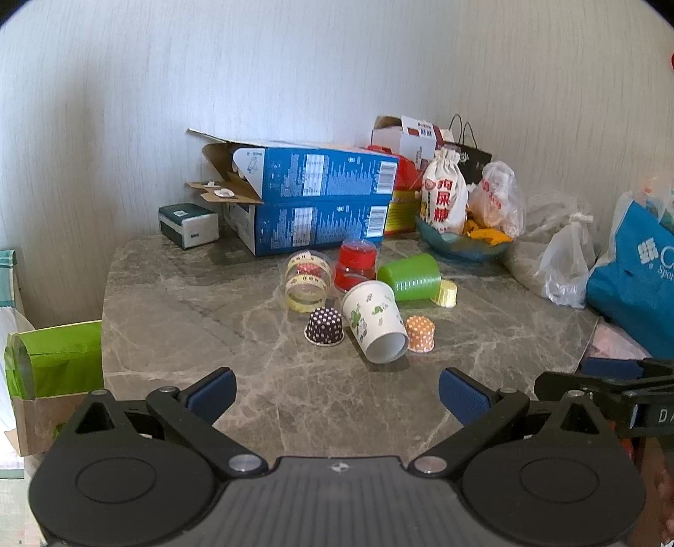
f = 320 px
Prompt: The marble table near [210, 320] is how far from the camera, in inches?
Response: About 15.4in

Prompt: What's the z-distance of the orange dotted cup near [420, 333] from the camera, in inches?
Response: About 14.8in

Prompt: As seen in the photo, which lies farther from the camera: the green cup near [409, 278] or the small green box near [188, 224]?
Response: The small green box

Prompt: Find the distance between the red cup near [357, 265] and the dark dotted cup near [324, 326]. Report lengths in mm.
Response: About 141mm

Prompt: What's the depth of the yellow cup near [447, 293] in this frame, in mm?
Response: About 485mm

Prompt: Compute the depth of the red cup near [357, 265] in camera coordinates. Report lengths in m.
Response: About 0.473m

